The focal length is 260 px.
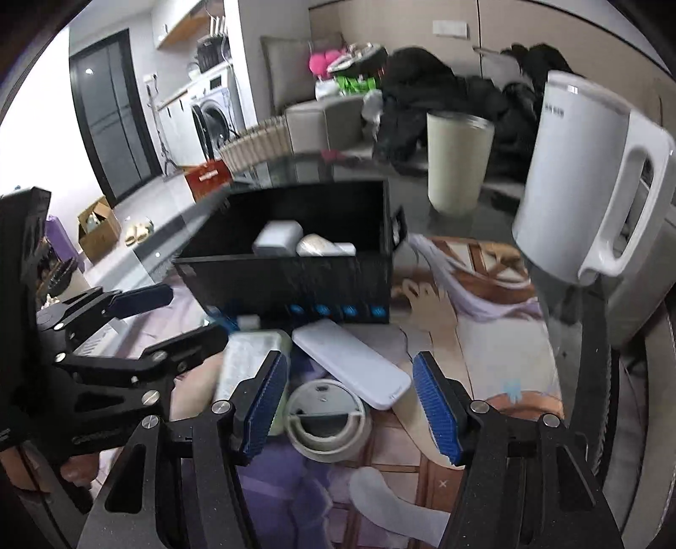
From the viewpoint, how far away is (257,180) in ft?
1.630

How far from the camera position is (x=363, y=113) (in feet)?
2.644

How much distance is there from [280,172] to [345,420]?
0.530 metres

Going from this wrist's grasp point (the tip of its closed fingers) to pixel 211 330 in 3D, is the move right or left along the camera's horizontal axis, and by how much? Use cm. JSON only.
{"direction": "left", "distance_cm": 7.9}

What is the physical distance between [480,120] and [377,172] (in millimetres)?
237

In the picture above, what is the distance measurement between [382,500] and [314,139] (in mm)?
912

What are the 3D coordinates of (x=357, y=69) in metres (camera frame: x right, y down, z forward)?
(0.033, -1.045, 0.877)

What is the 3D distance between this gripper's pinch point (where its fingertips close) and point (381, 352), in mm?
71

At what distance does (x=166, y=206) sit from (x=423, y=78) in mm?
2004

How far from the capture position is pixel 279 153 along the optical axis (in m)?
1.012

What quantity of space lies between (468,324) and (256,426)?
188 millimetres

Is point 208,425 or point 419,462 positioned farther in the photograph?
point 419,462

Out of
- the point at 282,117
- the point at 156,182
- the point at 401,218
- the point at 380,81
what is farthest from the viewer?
the point at 156,182

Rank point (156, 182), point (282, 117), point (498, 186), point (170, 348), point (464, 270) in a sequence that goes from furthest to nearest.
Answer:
1. point (156, 182)
2. point (282, 117)
3. point (498, 186)
4. point (464, 270)
5. point (170, 348)

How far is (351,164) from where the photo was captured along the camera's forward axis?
49.5 centimetres

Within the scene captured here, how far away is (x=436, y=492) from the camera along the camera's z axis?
0.121m

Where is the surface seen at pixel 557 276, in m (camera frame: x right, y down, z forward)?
(0.243, -0.020, 0.231)

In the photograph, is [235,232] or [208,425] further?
[235,232]

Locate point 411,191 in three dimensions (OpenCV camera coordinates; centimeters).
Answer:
(9.7, -15.9, 38.0)

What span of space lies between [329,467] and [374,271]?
0.133m

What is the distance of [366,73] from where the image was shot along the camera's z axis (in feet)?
2.929

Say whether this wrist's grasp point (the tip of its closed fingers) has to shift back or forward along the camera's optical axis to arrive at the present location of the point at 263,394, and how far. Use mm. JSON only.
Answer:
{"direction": "back", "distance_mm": 46}

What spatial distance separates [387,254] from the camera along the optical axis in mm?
157

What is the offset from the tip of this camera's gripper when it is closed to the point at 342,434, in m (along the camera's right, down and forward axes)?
(-0.006, 0.048, 0.010)

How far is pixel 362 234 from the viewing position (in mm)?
281

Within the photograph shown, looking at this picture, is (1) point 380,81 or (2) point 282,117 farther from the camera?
(2) point 282,117

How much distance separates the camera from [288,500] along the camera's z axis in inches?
4.87
